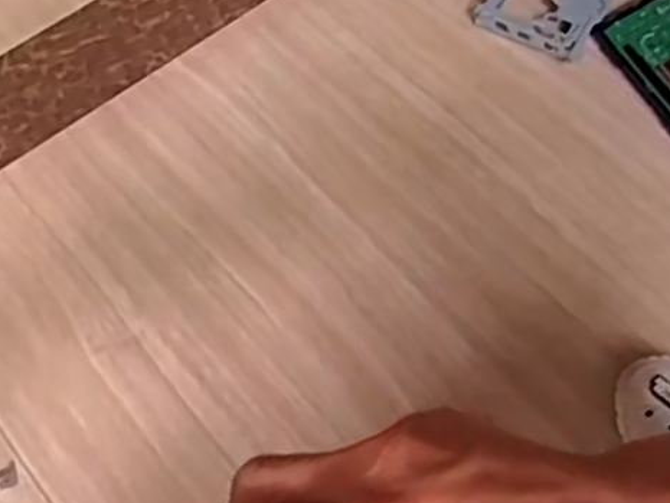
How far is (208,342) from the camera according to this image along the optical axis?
0.883 meters

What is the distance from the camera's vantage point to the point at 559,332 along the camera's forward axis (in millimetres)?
813

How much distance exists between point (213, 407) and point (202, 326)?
0.285 feet

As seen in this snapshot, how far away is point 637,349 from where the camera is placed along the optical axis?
815mm

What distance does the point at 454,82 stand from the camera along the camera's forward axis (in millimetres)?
972

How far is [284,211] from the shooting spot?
0.924 m

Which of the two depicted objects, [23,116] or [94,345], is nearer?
[94,345]

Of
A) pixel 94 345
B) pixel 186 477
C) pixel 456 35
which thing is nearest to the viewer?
pixel 186 477

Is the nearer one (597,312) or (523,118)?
(597,312)

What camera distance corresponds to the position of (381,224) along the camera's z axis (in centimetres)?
91.1

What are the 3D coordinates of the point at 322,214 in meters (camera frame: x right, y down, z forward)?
(-0.012, -0.040, 0.921)

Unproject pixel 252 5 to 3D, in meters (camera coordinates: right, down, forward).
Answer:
(-0.100, -0.305, 1.079)

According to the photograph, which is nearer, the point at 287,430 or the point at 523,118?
the point at 287,430

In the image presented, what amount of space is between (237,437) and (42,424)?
182 millimetres

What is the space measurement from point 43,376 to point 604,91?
659mm

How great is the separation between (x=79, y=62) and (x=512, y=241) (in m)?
0.557

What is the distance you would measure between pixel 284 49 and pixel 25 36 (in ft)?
1.064

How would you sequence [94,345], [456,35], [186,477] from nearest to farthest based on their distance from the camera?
[186,477] < [94,345] < [456,35]

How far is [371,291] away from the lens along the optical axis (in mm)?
876

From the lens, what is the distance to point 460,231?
0.901 metres

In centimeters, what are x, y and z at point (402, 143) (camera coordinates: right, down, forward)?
(7.5, -11.9, 94.9)

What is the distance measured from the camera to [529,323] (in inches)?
32.56

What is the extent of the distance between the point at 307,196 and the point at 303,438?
25.8 cm
